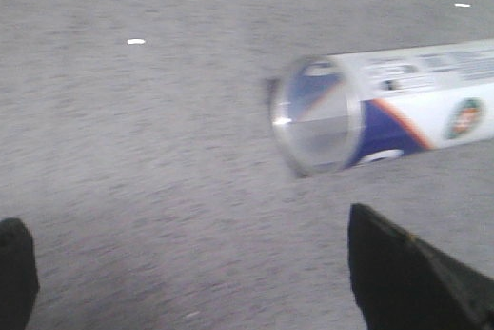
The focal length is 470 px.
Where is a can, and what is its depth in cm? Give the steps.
Position in the image: (413, 111)
Opposite edges: (380, 50), (390, 158)
Size in the image = sqrt((390 - 380)**2 + (158 - 50)**2) = 108 px
True size ~ 6.6 cm
Depth = focal length * true size / size in the image = 470 * 6.6 / 108 = 28.7 cm
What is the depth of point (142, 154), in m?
0.286
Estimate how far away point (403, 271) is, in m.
0.087
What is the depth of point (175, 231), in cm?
27.1
